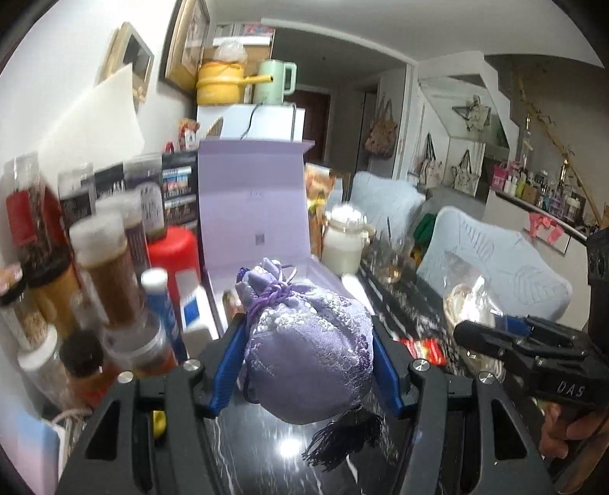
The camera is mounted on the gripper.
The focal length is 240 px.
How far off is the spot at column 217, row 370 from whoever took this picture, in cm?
about 7.1 cm
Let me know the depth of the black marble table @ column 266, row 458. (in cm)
about 18.2 cm
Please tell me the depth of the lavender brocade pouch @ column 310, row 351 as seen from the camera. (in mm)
about 82 mm
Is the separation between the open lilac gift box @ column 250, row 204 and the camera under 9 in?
no
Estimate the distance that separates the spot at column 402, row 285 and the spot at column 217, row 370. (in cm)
about 55.3 cm
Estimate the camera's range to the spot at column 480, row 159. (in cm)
about 206.6 cm
